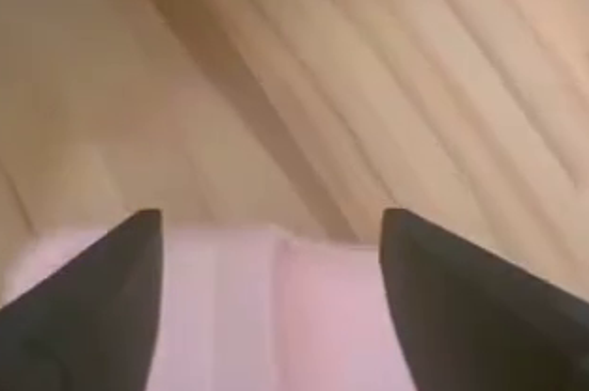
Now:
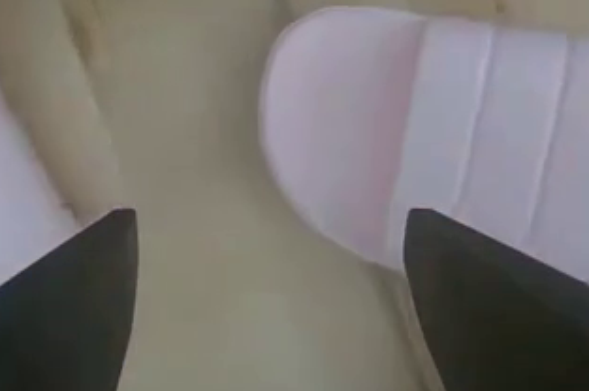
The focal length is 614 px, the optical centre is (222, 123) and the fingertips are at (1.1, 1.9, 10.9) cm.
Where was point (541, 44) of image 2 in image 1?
[198, 239]
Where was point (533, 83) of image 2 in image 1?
[196, 271]
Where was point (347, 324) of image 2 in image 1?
out of view
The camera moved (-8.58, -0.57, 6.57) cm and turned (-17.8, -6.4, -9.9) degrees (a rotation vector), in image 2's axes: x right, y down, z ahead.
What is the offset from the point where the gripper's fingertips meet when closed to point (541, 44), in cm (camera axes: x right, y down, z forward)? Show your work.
In image 1: (198, 239)
Lens distortion: small
Corrected for the turn = (198, 239) rotated by (17.8, 6.4, 9.9) degrees = (264, 47)
Parallax in x = 264 - 541 = -277 px
Pixels from centre = 264 - 222 = 42 px
Depth = (focal length × move right - pixels from centre × move ahead) / parallax = (614 × (-8.58) - 42 × 6.57) / (-277) = (-5268.12 - 275.94) / (-277) = -5544.06 / (-277) = 20.0 cm
Right of the camera = (x - centre x) × depth / focal length = (541 - 222) × 20.0 / 614 = 10.4 cm
Down from the camera = (y - centre y) × depth / focal length = (44 - 123) × 20.0 / 614 = -2.6 cm
Offset = (right, down, depth) - fingertips = (10.4, -2.6, 20.0) - (1.1, 1.9, 10.9) = (9.3, -4.5, 9.1) cm
Is that point where the fingertips would close? no
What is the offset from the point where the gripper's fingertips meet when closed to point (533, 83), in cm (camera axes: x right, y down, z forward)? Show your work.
In image 1: (196, 271)
Lens distortion: small
Corrected for the turn = (196, 271) rotated by (17.8, 6.4, 9.9) degrees = (257, 78)
Parallax in x = 257 - 533 = -276 px
Pixels from centre = 257 - 222 = 35 px
Depth = (focal length × move right - pixels from centre × move ahead) / parallax = (614 × (-8.58) - 35 × 6.57) / (-276) = (-5268.12 - 229.95) / (-276) = -5498.07 / (-276) = 19.9 cm
Right of the camera = (x - centre x) × depth / focal length = (533 - 222) × 19.9 / 614 = 10.1 cm
Down from the camera = (y - centre y) × depth / focal length = (83 - 123) × 19.9 / 614 = -1.3 cm
Offset = (right, down, depth) - fingertips = (10.1, -1.3, 19.9) - (1.1, 1.9, 10.9) = (9.0, -3.2, 9.0) cm
Is that point where the fingertips would close? no
